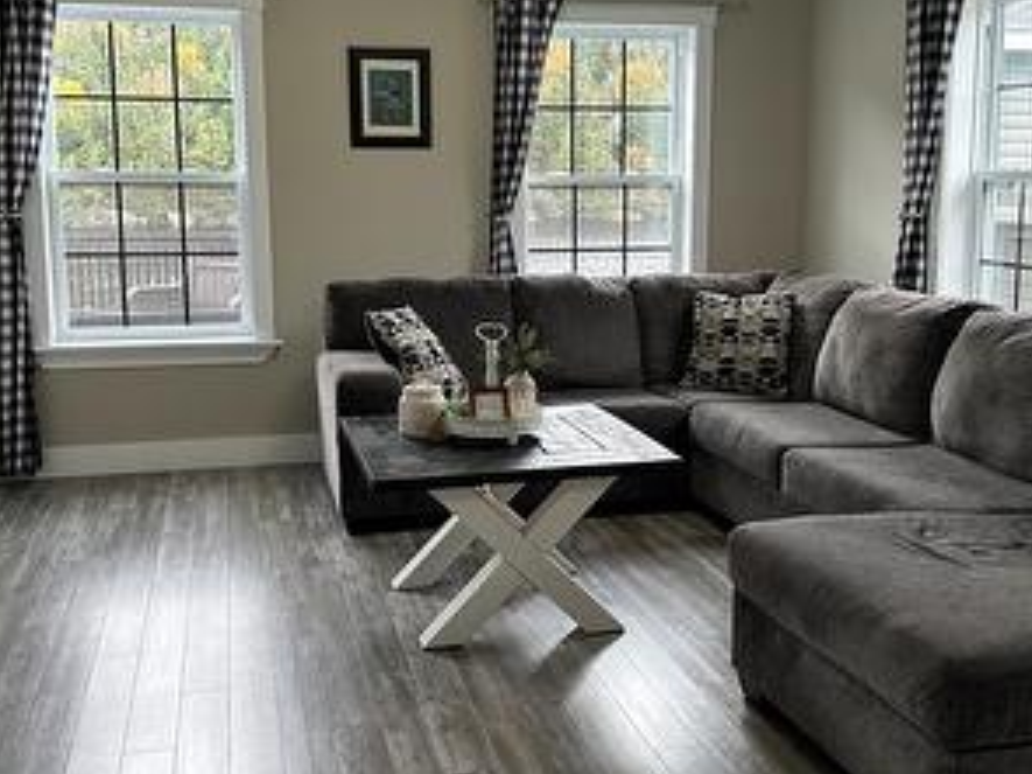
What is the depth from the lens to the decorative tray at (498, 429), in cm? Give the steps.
Edges: (444, 425), (541, 436)
True span across the view ≈ 29.2 cm
Apparent span = √((541 - 444)² + (436 - 425)²) = 98 px
Focal length ≈ 1200 px
Depth = focal length × true span / apparent span = 1200 × 29.2 / 98 = 357.6 cm
